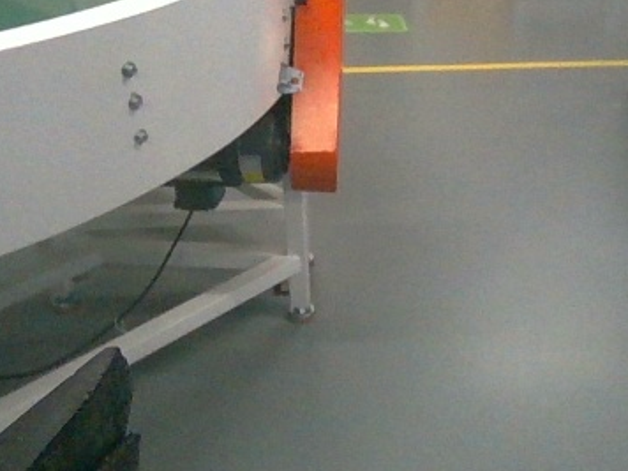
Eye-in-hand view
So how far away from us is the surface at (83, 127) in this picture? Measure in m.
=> 0.852 m.
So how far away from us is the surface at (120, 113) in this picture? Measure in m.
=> 0.883 m.
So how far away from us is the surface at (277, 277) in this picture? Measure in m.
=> 1.552 m.
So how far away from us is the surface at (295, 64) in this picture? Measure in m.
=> 1.228 m.
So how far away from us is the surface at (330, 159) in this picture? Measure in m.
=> 1.245 m.
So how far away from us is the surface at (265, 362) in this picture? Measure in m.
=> 1.548 m.
